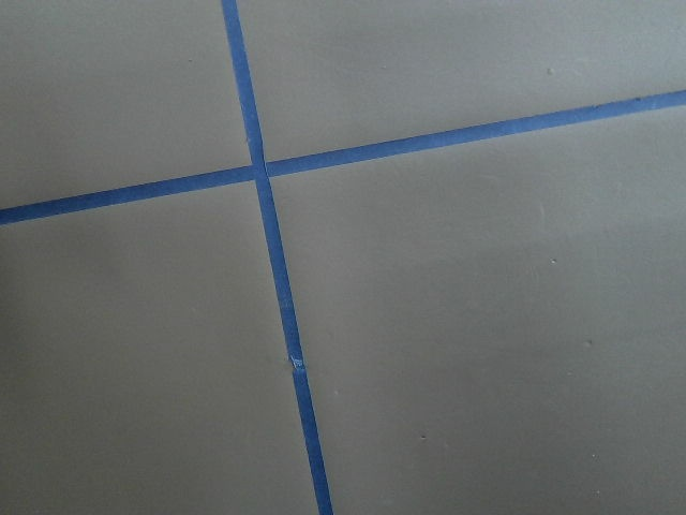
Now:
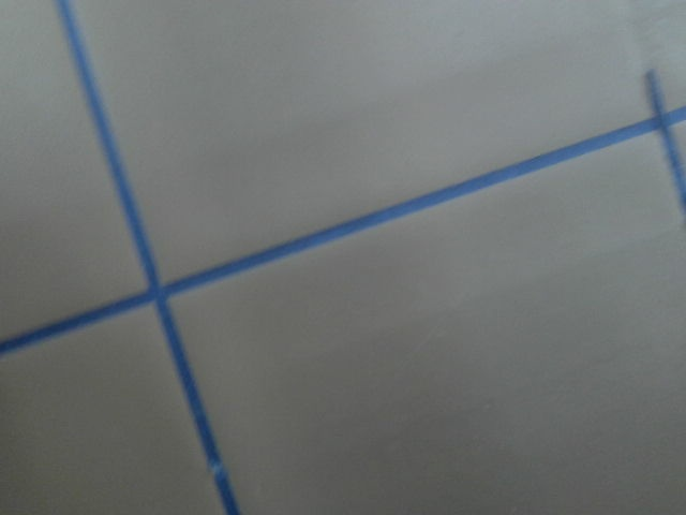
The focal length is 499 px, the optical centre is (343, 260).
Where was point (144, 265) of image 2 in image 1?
[252, 137]
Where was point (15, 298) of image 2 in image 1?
[109, 150]
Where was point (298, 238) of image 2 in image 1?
[419, 135]
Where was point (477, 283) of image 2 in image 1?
[598, 215]
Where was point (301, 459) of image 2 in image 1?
[384, 368]
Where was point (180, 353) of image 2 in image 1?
[276, 237]
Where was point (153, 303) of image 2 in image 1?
[255, 177]
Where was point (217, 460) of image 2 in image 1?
[297, 356]
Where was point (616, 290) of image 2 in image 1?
out of view
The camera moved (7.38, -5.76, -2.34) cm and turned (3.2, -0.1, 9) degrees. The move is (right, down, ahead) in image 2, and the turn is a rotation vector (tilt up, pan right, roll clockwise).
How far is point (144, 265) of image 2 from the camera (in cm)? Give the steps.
In image 1: (252, 137)
Lens distortion: small
With the camera's turn undone = (252, 137) rotated by (-3.2, 0.1, -9) degrees = (238, 182)
Shift in x = 238 − 144 = 94 px
Pixels from centre = 238 − 343 = -105 px
Depth = (focal length × move right − pixels from centre × move ahead) ÷ shift = (499 × 7.38 − (-105) × (-2.34)) ÷ 94 = (3682.62 − 245.7) ÷ 94 = 3436.92 ÷ 94 = 36.6 cm
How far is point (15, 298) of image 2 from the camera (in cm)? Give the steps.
In image 1: (109, 150)
Lens distortion: small
With the camera's turn undone = (109, 150) rotated by (-3.2, 0.1, -9) degrees = (100, 216)
Shift in x = 100 − 15 = 85 px
Pixels from centre = 100 − 343 = -243 px
Depth = (focal length × move right − pixels from centre × move ahead) ÷ shift = (499 × 7.38 − (-243) × (-2.34)) ÷ 85 = (3682.62 − 568.62) ÷ 85 = 3114 ÷ 85 = 36.6 cm
